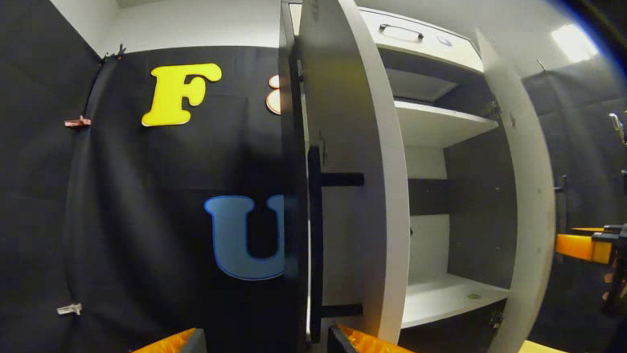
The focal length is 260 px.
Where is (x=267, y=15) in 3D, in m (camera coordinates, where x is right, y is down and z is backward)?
(-0.160, -0.866, -0.974)

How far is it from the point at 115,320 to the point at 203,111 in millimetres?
890

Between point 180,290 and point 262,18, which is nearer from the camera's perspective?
point 180,290

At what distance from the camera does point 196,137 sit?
30.84 inches

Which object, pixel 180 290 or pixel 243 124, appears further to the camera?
pixel 243 124

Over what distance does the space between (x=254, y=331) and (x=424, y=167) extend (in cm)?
81.6

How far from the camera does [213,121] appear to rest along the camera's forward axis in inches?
32.01

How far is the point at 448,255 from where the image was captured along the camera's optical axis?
0.71 metres

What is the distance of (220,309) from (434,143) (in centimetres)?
89.8

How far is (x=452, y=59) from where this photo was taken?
518 mm

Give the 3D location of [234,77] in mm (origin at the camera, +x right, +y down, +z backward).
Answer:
(-277, -434, -878)

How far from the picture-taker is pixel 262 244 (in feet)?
2.53

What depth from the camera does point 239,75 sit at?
2.908 feet

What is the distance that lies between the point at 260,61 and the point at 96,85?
655 millimetres

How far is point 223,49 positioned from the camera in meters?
0.90

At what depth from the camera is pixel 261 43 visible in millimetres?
940

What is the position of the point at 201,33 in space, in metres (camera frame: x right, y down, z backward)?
(-0.435, -0.734, -0.886)

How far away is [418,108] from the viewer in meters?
0.49

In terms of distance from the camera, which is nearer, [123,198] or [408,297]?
[408,297]

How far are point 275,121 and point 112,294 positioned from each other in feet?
2.90

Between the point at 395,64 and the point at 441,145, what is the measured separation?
0.32 metres
